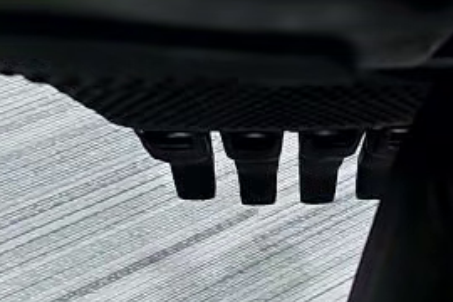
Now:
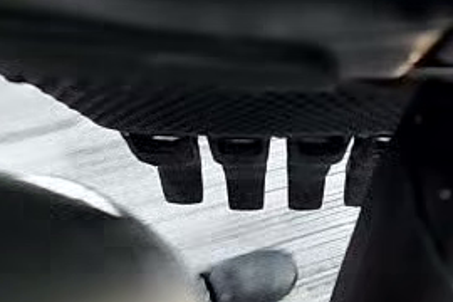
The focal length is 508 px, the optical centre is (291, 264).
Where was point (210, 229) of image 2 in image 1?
hidden
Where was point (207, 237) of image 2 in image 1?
hidden
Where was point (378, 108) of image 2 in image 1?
on the gripper
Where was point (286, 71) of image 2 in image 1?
on the gripper
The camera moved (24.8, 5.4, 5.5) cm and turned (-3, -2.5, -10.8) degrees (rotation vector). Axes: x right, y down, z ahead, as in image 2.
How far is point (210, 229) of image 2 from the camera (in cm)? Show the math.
Same point in image 1: hidden, so can't triangulate
Depth by eye ≈ 59.0 cm
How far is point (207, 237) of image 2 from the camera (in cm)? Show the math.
Same point in image 1: hidden, so can't triangulate
Depth by eye ≈ 58.8 cm
